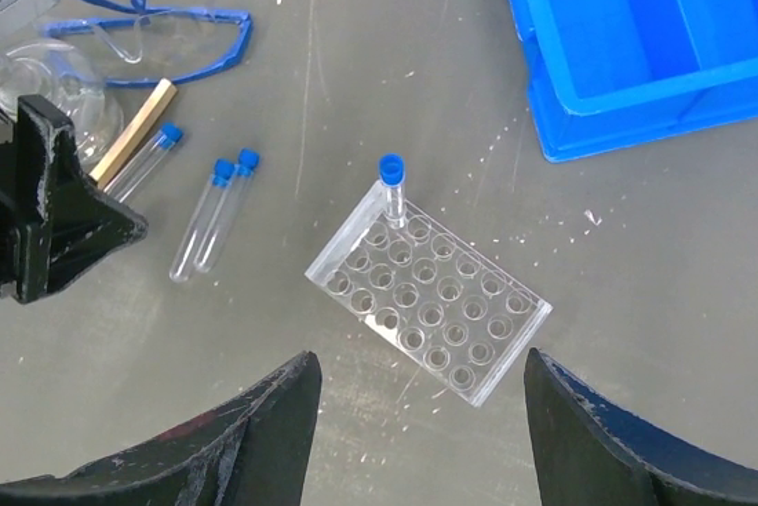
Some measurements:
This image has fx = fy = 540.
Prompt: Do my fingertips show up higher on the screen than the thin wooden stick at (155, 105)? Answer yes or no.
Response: No.

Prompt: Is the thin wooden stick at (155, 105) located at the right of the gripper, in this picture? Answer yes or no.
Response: no

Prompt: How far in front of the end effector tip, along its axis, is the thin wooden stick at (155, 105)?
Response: Around 25.8 cm to go.

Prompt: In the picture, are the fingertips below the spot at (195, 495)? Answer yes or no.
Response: No.

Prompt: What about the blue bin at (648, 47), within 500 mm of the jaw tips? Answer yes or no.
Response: yes

